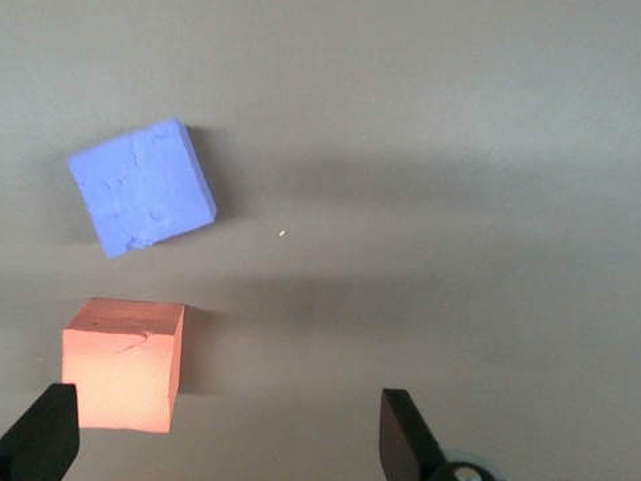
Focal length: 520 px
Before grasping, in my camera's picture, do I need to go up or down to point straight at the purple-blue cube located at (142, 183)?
up
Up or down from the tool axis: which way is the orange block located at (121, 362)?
down
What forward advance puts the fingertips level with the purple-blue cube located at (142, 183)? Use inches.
about 4.5 in
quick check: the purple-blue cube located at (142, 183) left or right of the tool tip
left
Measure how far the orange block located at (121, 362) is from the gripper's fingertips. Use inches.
about 5.5 in
